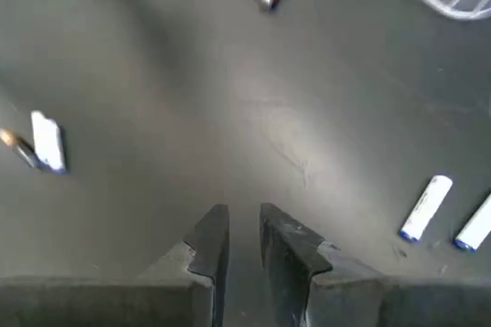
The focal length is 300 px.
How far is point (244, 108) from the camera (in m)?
0.23
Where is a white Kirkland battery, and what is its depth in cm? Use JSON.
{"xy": [427, 205], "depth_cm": 17.9}
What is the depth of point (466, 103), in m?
0.19
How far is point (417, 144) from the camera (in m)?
0.19
